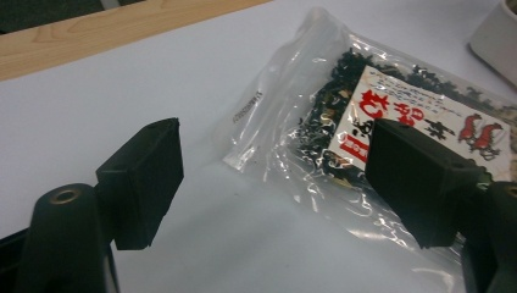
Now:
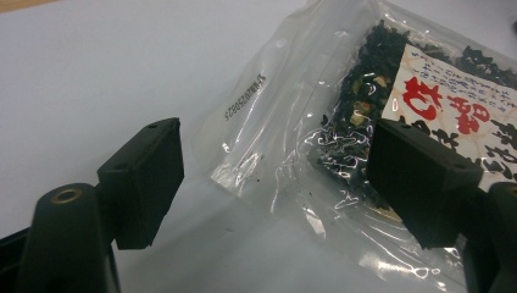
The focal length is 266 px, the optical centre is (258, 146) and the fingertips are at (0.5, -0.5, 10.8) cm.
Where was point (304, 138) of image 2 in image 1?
[286, 133]
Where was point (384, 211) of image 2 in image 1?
[339, 180]
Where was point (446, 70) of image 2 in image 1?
[396, 83]
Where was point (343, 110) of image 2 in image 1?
[314, 114]
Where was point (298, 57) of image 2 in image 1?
[285, 79]
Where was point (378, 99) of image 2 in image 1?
[342, 106]
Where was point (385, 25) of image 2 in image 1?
[353, 51]
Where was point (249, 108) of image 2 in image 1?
[250, 115]
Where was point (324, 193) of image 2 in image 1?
[299, 170]
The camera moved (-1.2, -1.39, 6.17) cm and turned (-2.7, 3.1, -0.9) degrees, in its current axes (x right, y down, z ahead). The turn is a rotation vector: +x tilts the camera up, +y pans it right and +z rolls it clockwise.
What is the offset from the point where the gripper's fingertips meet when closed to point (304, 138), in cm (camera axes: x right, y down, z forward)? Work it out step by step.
In image 1: (286, 133)
Lens distortion: small
Without the rotation = (286, 133) rotated by (2.7, -3.1, 0.9) degrees = (272, 121)
Shift in x = 272 − 304 = -32 px
Pixels from centre = 272 − 258 = 14 px
Depth = (focal length × move right − pixels from centre × move ahead) / shift = (266 × (-1.2) − 14 × 6.17) / (-32) = (-319.2 − 86.38) / (-32) = -405.58 / (-32) = 12.7 cm
Right of the camera = (x − centre x) × depth / focal length = (304 − 258) × 12.7 / 266 = 2.2 cm
Down from the camera = (y − centre y) × depth / focal length = (138 − 146) × 12.7 / 266 = -0.4 cm
From the fingertips = (right, down, depth) − fingertips = (2.2, -0.4, 12.7) − (0.5, -0.5, 10.8) = (1.7, 0.1, 1.9) cm
Between the fingers? no
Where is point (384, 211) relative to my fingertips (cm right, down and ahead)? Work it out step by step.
In image 1: (339, 180)
Lens distortion: small
Without the rotation = (339, 180) rotated by (2.7, -3.1, 0.9) degrees = (323, 168)
Shift in x = 323 − 384 = -61 px
Pixels from centre = 323 − 258 = 65 px
Depth = (focal length × move right − pixels from centre × move ahead) / shift = (266 × (-1.2) − 65 × 6.17) / (-61) = (-319.2 − 401.05) / (-61) = -720.25 / (-61) = 11.8 cm
Right of the camera = (x − centre x) × depth / focal length = (384 − 258) × 11.8 / 266 = 5.6 cm
Down from the camera = (y − centre y) × depth / focal length = (211 − 146) × 11.8 / 266 = 2.9 cm
From the fingertips = (right, down, depth) − fingertips = (5.6, 2.9, 11.8) − (0.5, -0.5, 10.8) = (5.1, 3.4, 1.0) cm
Between the fingers? no
